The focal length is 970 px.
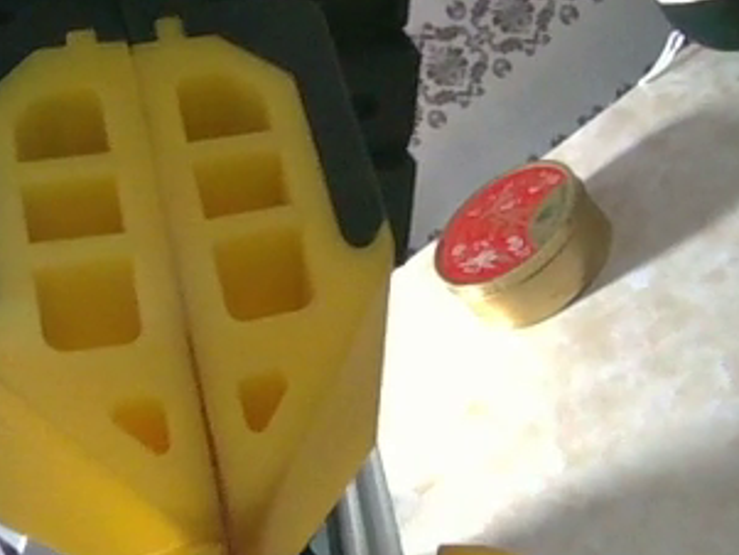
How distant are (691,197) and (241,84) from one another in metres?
0.459

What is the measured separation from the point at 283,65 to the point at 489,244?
44.3cm

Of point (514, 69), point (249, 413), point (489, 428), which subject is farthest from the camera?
point (514, 69)

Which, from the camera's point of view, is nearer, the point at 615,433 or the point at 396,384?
the point at 615,433

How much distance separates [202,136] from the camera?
0.393 ft

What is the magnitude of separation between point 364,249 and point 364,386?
0.051 feet

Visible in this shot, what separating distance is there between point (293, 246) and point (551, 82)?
2.072ft

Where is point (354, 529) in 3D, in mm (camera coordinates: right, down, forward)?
(-8, 133, 519)

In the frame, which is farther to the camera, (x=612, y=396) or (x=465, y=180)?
(x=465, y=180)

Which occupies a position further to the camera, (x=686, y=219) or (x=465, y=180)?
(x=465, y=180)

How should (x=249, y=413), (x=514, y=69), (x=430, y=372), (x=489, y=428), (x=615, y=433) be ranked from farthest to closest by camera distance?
(x=514, y=69)
(x=430, y=372)
(x=489, y=428)
(x=615, y=433)
(x=249, y=413)

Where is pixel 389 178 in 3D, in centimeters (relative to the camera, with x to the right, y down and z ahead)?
(0.3, -1.8, 17.1)

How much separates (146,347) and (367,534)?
1.421 feet

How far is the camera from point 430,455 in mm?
532

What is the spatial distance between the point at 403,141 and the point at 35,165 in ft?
0.266

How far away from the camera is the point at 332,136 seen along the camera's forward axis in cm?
11.6

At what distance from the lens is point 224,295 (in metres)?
0.106

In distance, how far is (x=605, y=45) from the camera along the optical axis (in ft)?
2.301

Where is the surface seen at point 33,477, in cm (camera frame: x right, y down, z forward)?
(-3.5, 2.1, 10.1)

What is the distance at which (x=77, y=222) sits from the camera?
4.26 inches

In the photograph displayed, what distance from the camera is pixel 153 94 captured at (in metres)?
0.115

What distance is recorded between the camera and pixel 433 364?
0.585 meters

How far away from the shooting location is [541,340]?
535 mm
